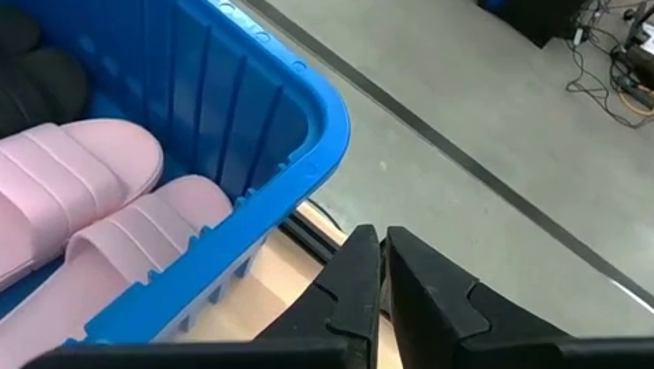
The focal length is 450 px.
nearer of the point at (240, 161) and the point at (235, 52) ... the point at (235, 52)
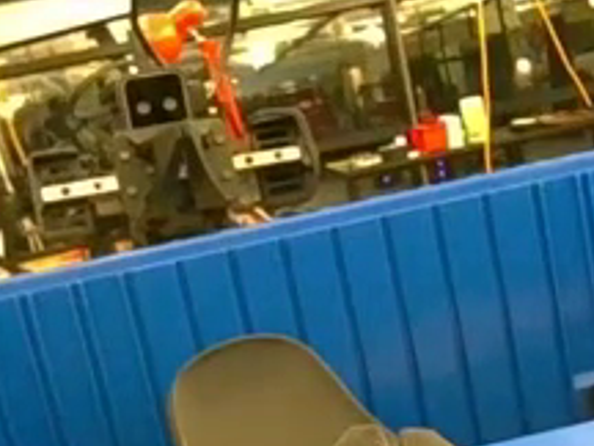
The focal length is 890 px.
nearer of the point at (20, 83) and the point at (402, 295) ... the point at (402, 295)
